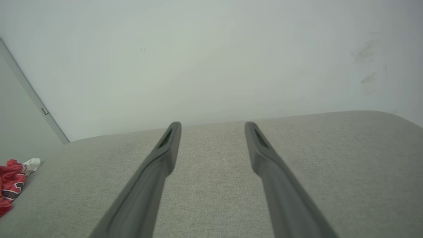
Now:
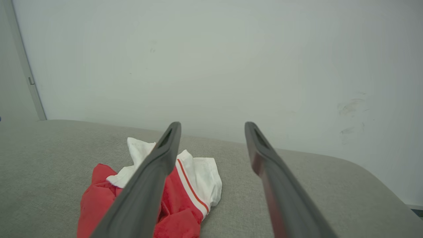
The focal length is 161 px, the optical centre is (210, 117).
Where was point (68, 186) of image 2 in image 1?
[95, 199]
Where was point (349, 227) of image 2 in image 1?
[388, 183]
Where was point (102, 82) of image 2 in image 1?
[106, 95]
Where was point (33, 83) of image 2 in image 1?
[46, 113]
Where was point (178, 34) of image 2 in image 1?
[163, 25]
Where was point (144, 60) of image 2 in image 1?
[138, 61]
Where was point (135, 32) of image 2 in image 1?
[121, 36]
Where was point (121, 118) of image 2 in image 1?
[133, 124]
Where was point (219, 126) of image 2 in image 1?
[228, 108]
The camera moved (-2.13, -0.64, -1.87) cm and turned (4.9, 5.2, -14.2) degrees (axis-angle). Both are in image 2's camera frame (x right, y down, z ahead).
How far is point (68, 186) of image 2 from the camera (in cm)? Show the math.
Same point in image 1: (95, 199)
Lens distortion: too large to triangulate
Depth by eye ≈ 28.0 cm
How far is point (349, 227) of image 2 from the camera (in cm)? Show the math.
Same point in image 1: (388, 183)
Lens distortion: too large to triangulate
Depth by eye ≈ 24.6 cm
